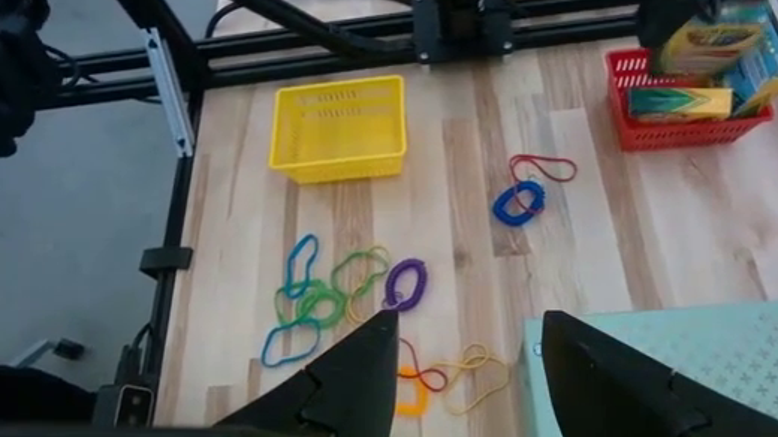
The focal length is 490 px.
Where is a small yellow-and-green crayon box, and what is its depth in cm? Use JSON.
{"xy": [659, 104], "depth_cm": 49.2}
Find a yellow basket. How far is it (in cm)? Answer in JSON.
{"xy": [340, 118], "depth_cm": 61.0}
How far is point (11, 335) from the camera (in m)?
1.485
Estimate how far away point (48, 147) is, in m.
1.782
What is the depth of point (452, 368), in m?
0.483
